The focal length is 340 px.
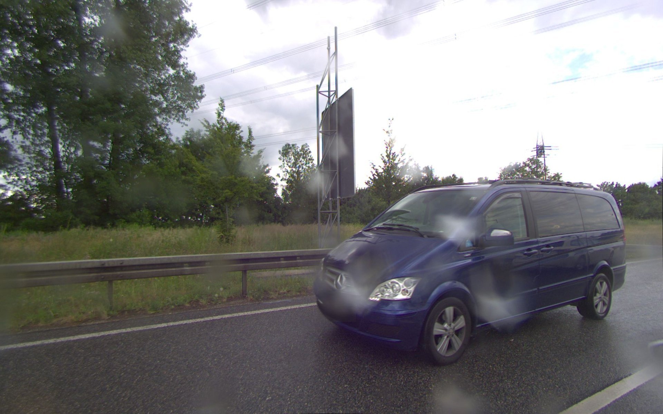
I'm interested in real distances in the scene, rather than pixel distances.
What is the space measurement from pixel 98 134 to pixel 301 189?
1824cm

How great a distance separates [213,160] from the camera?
13.9 m

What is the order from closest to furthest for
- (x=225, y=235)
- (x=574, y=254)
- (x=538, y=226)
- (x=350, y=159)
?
(x=538, y=226) → (x=574, y=254) → (x=350, y=159) → (x=225, y=235)

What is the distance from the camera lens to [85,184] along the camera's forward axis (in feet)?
84.6

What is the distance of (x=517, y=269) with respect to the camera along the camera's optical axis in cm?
397

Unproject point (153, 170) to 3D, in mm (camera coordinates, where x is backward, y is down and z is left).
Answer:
(-25623, -2830, 13632)

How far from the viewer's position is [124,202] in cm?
2404

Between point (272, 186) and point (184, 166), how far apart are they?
8.88m

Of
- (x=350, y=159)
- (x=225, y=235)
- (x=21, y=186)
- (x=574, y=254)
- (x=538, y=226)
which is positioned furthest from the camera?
(x=21, y=186)

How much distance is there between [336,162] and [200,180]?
7051 mm

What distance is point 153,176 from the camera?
84.5ft

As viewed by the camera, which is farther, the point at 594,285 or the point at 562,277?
the point at 594,285

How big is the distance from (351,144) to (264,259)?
3.44 meters

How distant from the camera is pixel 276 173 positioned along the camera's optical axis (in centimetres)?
3814

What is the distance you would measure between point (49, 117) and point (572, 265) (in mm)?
33862

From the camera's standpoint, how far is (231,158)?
45.5ft

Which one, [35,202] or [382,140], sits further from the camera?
[35,202]

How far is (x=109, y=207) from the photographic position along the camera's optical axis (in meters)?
24.2

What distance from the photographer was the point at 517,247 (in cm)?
405

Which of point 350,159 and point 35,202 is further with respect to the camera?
point 35,202

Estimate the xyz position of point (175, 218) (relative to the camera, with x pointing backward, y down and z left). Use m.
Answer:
(-31.23, 0.76, 14.55)

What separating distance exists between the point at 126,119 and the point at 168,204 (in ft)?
22.5

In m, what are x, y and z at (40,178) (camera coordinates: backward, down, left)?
(-24.16, -2.10, 20.88)
